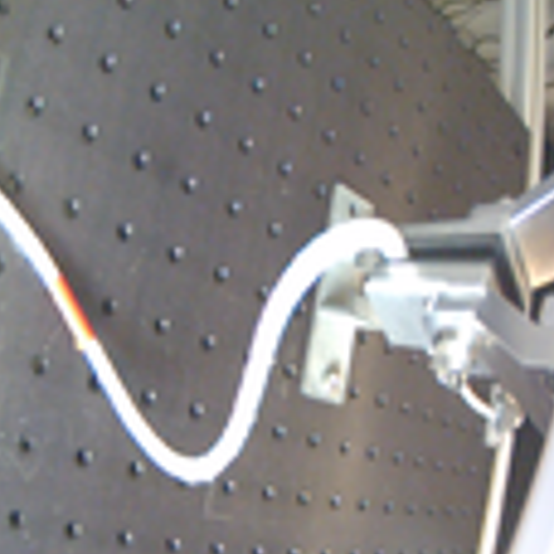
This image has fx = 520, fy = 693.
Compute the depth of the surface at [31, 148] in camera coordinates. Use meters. Approx. 0.187m
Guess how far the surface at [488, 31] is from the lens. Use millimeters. Approx. 1256mm
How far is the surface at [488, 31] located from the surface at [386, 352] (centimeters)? Approx. 119.6cm
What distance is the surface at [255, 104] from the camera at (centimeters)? Approx. 24.7cm
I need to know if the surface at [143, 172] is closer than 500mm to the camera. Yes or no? Yes
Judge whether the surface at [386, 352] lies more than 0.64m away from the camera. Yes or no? No
